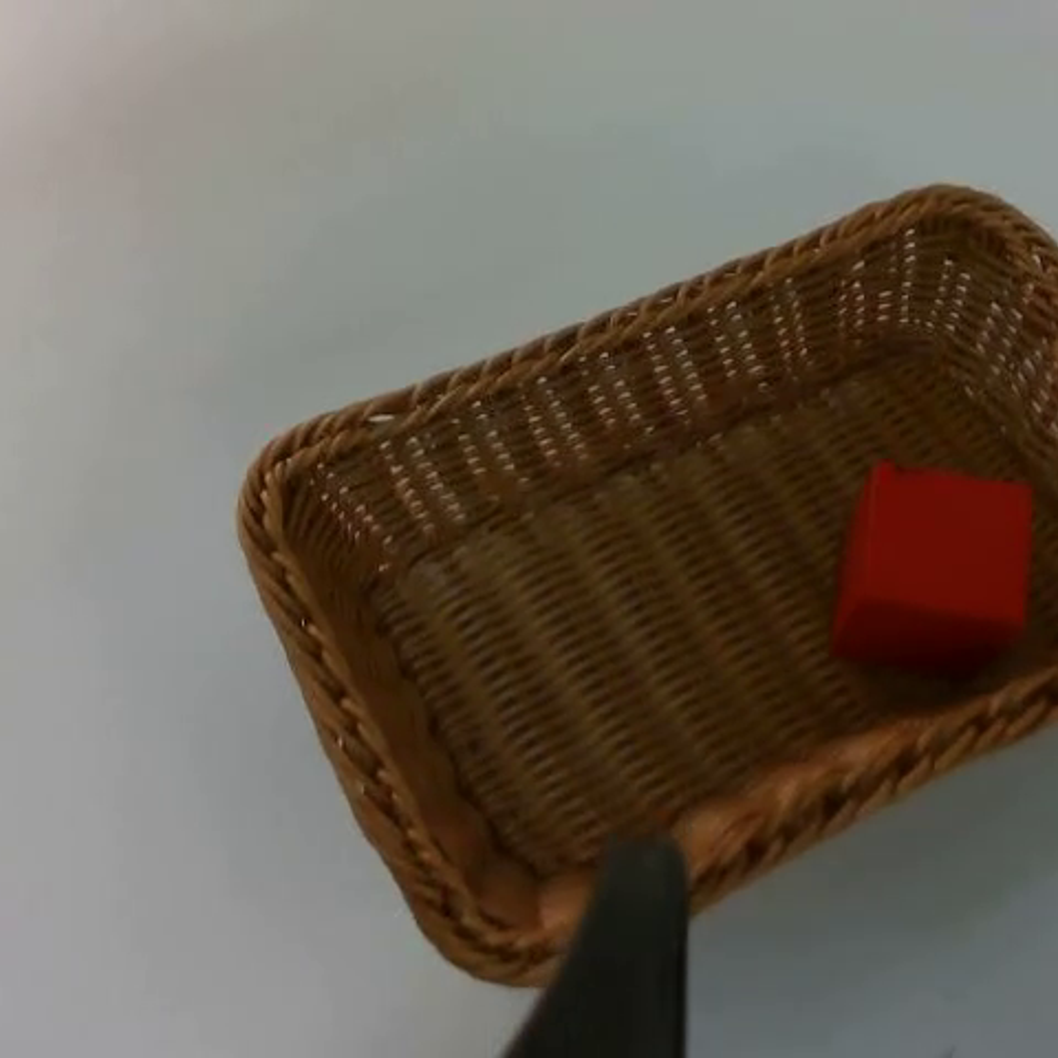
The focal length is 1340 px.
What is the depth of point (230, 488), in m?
0.486
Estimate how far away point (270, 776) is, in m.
0.435
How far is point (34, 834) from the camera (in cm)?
42.3
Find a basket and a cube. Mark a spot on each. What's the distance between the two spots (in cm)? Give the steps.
Basket: at (355, 726), depth ≈ 37.9 cm
Cube: at (933, 565), depth ≈ 40.4 cm
Gap across the image ≈ 17.5 cm
Depth gap = 40.4 − 37.9 = 2.5 cm
Straight-line distance = √(gap across the image² + depth gap²) = √(17.5² + 2.5²) = 17.7 cm
